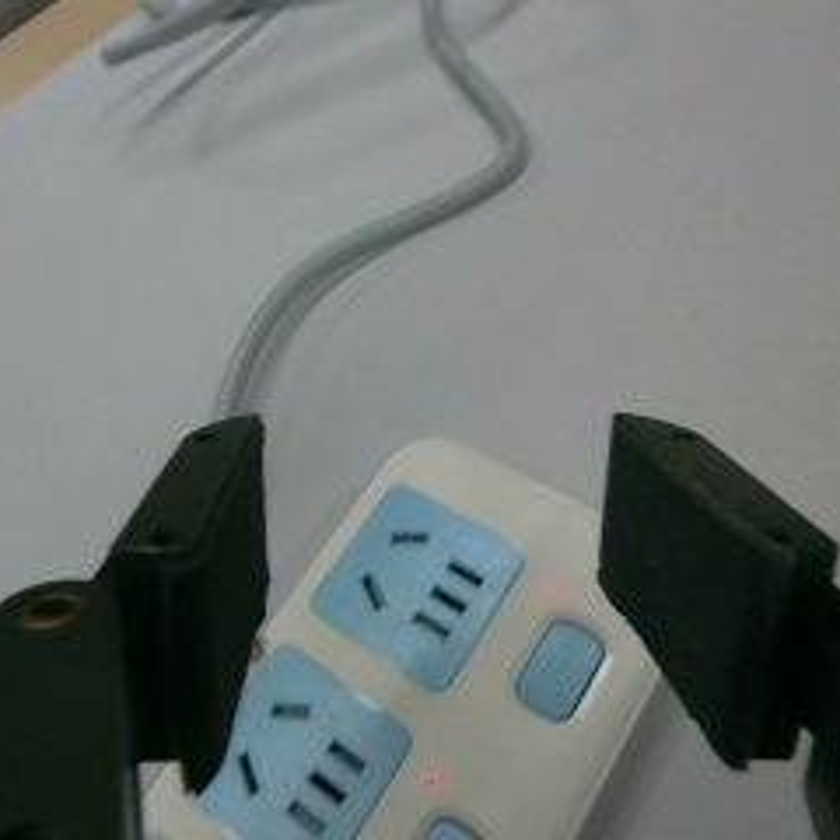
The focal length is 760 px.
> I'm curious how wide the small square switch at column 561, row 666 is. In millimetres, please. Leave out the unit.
11
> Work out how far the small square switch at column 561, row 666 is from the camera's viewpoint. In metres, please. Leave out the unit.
0.146
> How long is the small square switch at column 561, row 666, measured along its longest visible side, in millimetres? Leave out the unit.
18
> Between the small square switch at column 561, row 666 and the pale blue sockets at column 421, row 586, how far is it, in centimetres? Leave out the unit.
3.1
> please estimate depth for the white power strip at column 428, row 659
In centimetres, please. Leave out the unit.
15.0
